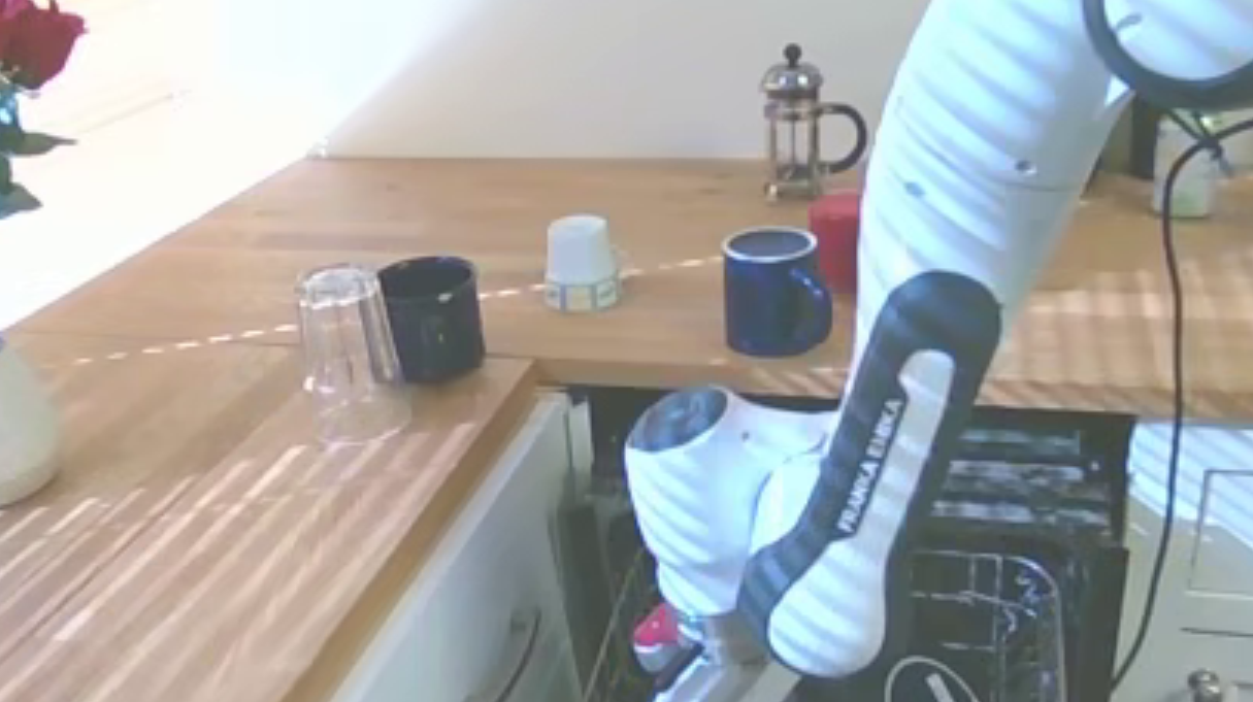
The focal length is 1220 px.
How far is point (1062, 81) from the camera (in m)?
0.56
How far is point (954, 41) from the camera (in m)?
0.58
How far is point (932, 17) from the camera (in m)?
0.59
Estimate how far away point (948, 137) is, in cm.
58.8
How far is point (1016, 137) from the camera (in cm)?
57.6
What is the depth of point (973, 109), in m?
0.58
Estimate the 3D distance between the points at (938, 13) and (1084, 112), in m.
0.08
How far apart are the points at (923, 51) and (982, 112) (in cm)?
4.4
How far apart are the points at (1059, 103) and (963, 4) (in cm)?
6.4
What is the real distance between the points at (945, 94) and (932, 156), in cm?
3.1
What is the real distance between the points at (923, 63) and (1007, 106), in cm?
4.7
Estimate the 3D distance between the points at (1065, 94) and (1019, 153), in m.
0.03
